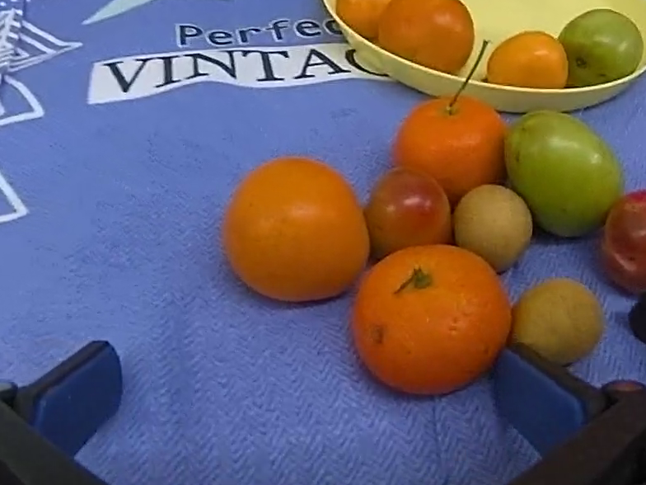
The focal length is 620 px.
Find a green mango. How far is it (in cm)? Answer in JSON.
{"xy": [563, 171], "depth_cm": 17.5}
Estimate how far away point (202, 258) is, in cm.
19.5
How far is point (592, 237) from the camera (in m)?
0.193
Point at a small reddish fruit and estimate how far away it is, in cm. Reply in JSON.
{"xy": [406, 209], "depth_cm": 18.2}
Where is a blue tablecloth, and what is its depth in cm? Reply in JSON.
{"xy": [116, 184], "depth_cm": 22.2}
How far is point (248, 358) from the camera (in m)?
0.168
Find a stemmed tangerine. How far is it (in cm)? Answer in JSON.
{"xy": [451, 143], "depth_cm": 19.5}
